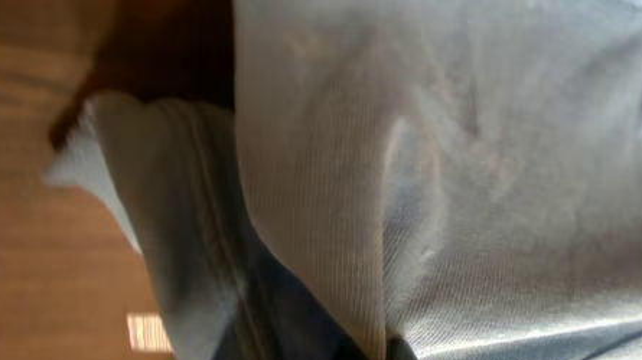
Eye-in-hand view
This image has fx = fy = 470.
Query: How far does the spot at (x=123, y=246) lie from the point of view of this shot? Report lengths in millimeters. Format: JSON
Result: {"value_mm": 181}
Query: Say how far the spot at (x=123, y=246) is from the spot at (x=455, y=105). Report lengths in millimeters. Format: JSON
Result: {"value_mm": 129}
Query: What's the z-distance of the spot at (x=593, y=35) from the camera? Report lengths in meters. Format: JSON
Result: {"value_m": 0.142}
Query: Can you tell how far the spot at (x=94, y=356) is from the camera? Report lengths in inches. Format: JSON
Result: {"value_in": 8.9}
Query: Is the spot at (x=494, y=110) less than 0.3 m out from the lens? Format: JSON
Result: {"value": true}
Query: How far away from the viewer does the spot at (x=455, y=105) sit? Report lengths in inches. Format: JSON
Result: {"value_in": 5.7}
